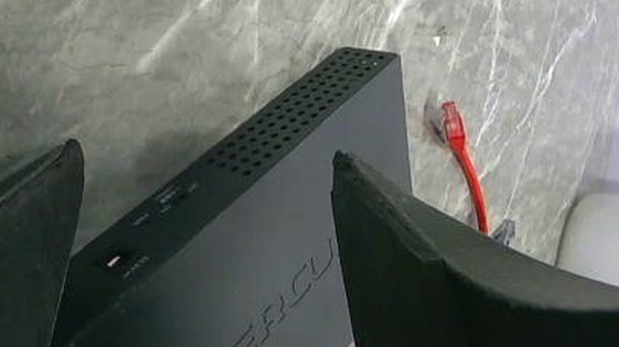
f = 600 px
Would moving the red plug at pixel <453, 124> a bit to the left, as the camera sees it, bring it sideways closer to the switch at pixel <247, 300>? yes
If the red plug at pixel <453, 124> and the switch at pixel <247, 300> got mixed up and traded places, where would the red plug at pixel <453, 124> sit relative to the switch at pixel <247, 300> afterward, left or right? left
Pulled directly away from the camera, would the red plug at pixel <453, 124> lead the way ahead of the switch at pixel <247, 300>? yes
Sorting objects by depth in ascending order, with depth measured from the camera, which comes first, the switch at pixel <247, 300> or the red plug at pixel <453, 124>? the switch
